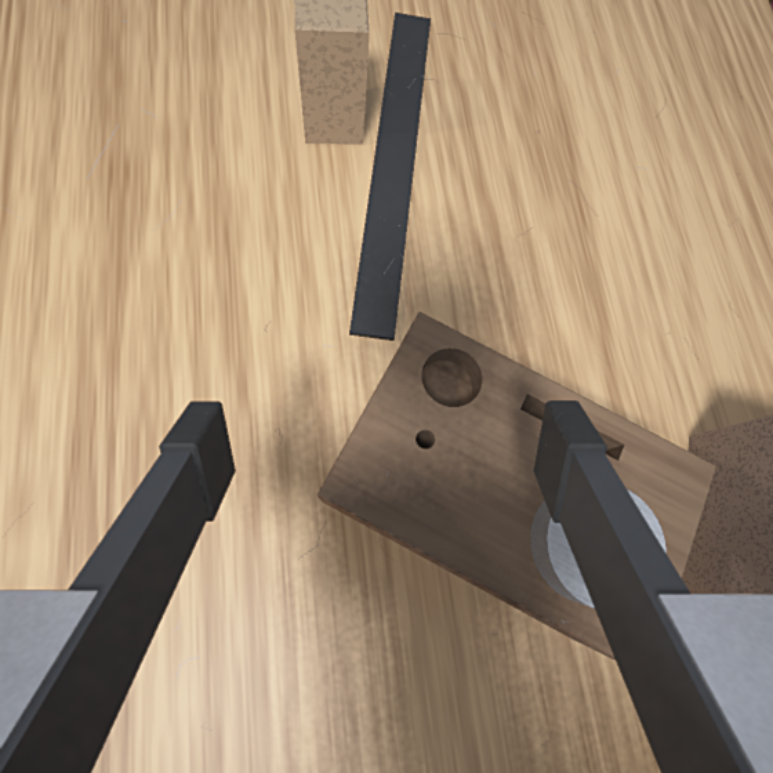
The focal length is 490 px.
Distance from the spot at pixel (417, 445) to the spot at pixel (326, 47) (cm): 14.1
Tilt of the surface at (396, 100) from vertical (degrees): 90
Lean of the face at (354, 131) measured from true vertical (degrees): 0
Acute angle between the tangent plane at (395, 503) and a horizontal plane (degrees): 0
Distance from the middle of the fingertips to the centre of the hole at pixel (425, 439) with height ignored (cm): 1.5
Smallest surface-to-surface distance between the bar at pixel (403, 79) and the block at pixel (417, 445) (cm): 0.8
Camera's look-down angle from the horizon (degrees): 73
